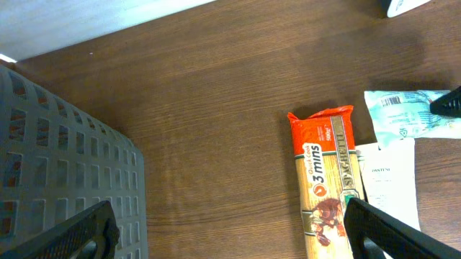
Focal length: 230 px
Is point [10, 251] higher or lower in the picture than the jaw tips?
lower

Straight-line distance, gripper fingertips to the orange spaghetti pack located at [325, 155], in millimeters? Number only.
262

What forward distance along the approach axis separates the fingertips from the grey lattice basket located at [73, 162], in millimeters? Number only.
123

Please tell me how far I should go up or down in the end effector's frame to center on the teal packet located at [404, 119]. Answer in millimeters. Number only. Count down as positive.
54

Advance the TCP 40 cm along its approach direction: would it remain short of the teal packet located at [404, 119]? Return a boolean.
false

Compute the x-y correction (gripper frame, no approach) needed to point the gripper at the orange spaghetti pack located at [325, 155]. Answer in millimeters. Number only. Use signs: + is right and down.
(131, 100)

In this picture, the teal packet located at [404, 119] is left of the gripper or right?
right

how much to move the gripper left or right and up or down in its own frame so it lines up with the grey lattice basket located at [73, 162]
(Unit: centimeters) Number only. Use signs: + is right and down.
(-16, 6)

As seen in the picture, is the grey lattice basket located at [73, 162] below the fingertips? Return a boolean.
false

